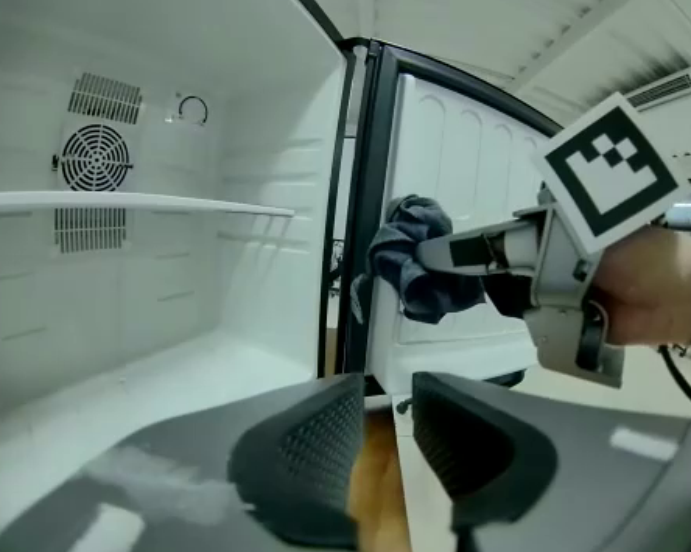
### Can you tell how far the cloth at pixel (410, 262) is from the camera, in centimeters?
Approximately 20.0 cm.

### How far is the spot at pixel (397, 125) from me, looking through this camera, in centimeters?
Approximately 22.2 cm.

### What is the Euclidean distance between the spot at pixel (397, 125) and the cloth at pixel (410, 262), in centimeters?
Approximately 15.6 cm.

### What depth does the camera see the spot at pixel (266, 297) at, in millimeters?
Approximately 318 mm.

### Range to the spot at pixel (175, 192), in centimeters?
Approximately 28.7 cm.

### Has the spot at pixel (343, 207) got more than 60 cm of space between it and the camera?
No.

